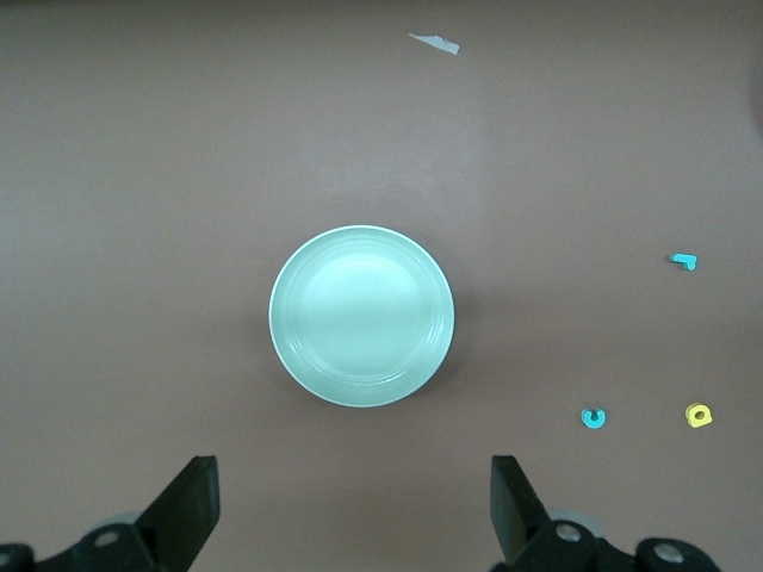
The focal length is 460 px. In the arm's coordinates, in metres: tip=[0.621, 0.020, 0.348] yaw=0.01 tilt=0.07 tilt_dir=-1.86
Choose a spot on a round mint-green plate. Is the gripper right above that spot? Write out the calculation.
Round mint-green plate: pixel (361, 315)
Going straight down, the gripper lands at: (382, 298)
Error right in the image ~ -0.024 m
Error up in the image ~ -0.019 m
Image right, in the arm's axes = (cos(yaw), sin(yaw)) = (cos(0.01), sin(0.01)) = (1.000, 0.010)
Image up, in the arm's axes = (-sin(yaw), cos(yaw)) = (-0.010, 1.000)
Move = error right * image right + error up * image up = -0.024 * (1.000, 0.010) + (-0.019) * (-0.010, 1.000) = (-0.024, -0.019) m
Goal = tip + move = (0.621, 0.020) + (-0.024, -0.019) = (0.597, 0.001) m
Length of the move = sqrt((-0.024)**2 + (-0.019)**2) = 0.031 m
Lined up (within 0.02 m)? 0.031 >= 0.02, so no
